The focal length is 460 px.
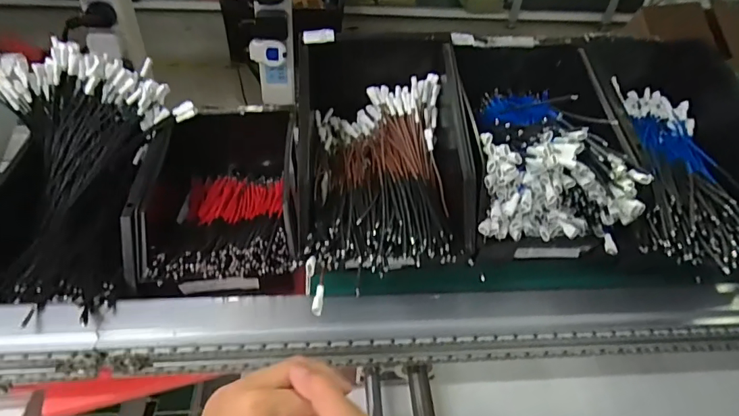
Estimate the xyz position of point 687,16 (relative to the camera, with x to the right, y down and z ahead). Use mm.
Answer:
(889, -535, 1284)

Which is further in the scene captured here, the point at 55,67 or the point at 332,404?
the point at 55,67

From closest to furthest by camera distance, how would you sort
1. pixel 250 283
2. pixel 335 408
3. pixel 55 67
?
pixel 335 408
pixel 250 283
pixel 55 67

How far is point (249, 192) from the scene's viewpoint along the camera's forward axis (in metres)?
0.61

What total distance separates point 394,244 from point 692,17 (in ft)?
4.49

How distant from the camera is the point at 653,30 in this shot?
1.29 m

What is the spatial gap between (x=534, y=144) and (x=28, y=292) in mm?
493

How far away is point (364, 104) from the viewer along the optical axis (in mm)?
545

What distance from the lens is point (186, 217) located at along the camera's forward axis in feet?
1.83

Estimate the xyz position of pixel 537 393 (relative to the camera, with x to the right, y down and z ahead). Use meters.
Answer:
(0.183, 0.202, 0.502)

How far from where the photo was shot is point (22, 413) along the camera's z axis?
1.497 ft

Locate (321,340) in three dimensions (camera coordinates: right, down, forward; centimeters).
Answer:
(-4.3, 11.9, 41.6)

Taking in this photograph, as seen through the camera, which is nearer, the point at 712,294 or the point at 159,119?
the point at 712,294

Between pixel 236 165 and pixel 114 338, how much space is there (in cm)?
30.8

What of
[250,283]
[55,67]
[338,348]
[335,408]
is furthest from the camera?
[55,67]

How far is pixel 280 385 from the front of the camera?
1.011 feet

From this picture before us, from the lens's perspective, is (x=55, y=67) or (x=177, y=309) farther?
(x=55, y=67)

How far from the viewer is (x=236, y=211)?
56.7 centimetres

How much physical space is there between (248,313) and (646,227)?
14.66 inches

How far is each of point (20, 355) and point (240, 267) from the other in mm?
192

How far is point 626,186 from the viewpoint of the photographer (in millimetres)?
408

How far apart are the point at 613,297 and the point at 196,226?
1.502ft

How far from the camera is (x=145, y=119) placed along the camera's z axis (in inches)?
22.59
